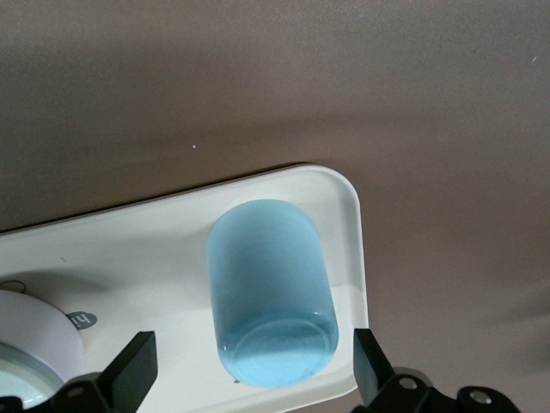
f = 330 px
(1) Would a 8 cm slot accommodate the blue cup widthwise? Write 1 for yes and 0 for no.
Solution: 1
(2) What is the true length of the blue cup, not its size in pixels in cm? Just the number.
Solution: 10.2
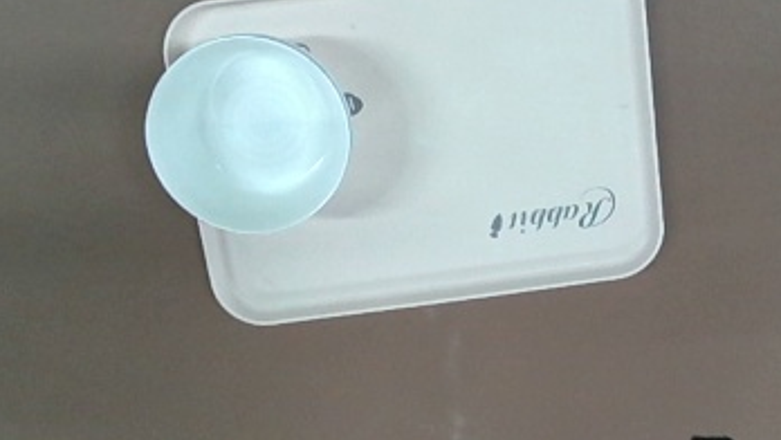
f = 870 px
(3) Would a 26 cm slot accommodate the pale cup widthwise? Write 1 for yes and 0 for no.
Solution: 1
